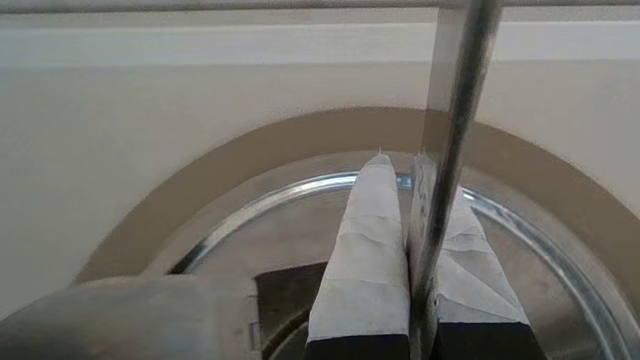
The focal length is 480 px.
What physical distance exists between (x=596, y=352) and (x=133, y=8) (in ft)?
1.055

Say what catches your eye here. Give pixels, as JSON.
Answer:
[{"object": "thin upright ladle handle", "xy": [468, 39]}]

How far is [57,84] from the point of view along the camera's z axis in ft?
1.050

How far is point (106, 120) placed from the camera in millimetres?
300

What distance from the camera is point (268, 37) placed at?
29.3cm

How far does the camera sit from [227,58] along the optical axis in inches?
12.13

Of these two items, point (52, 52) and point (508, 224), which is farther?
point (52, 52)

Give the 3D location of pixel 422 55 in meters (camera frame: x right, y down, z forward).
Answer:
(0.065, -0.077, 0.295)

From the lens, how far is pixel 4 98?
0.318m

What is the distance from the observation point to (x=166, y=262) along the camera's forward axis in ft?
0.791

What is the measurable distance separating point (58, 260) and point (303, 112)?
153mm

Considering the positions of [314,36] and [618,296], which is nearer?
[618,296]

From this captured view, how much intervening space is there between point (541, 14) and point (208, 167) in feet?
0.690

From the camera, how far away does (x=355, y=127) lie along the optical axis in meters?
0.277

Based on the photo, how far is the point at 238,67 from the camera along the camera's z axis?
31.0 centimetres

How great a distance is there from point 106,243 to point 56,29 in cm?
14.5

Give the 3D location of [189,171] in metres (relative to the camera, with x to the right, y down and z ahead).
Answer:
(-0.072, -0.005, 0.272)
